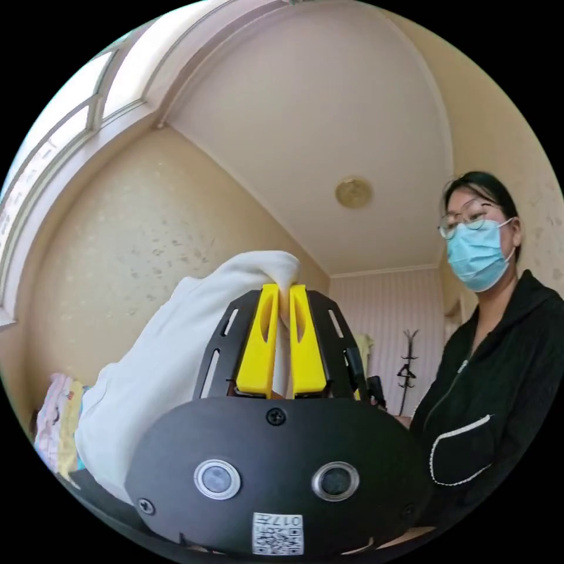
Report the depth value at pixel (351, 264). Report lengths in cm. I'd estimate 334.1 cm.
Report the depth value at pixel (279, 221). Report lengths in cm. Close to 264.2 cm.
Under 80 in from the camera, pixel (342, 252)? No
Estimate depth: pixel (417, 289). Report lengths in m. 2.581 m or so.
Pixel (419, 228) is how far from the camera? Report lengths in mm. About 1858 mm from the camera.
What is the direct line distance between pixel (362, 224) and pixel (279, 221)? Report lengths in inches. It's about 52.3 in.
